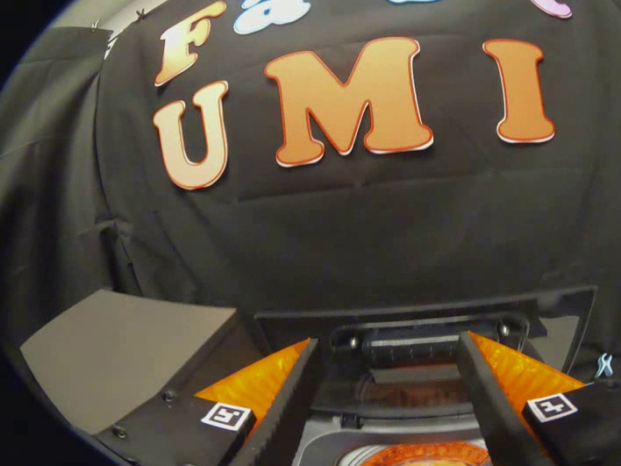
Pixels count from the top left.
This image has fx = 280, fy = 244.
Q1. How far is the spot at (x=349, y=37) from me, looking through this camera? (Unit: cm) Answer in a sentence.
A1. The camera is separated from the spot at (x=349, y=37) by 53.2 cm.

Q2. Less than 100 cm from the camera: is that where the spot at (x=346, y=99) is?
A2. Yes

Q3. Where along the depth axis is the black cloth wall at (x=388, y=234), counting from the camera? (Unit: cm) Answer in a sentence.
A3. The black cloth wall at (x=388, y=234) appears at a camera distance of 65.9 cm.

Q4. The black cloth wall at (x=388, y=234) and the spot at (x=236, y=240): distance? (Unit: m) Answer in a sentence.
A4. distance from the black cloth wall at (x=388, y=234) to the spot at (x=236, y=240) is roughly 0.423 m

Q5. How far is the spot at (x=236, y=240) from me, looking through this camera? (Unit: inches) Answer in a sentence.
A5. The distance between the lens and the spot at (x=236, y=240) is 31.3 in.

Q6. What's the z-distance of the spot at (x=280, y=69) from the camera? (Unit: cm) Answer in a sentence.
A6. The spot at (x=280, y=69) has a depth from the camera of 60.5 cm.

